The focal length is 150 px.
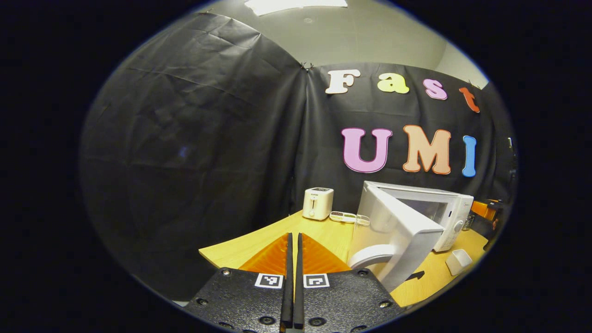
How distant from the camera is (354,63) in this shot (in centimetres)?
88.6

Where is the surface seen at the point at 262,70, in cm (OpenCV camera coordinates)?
(-18.7, -64.5, 66.7)

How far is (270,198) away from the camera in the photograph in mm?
817

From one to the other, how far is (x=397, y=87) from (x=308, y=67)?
2.893 ft

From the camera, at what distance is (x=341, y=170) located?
86.9 centimetres

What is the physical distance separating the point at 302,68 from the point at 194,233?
1.560 metres

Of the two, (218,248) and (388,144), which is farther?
(388,144)

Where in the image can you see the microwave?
(446, 210)

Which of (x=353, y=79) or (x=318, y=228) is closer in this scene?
(x=318, y=228)

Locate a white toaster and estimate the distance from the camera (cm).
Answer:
(317, 203), 67.1 cm

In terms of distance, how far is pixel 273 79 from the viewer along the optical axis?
749mm

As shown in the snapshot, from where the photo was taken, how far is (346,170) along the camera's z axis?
0.852 metres

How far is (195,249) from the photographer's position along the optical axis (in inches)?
16.34

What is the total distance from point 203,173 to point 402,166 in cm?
95.0

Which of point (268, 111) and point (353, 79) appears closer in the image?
point (268, 111)

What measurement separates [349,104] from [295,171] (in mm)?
648

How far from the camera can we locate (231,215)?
1.910 ft

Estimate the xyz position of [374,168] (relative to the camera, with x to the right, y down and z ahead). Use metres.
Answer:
(0.449, 0.000, 0.745)

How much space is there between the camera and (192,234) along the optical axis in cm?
42.0
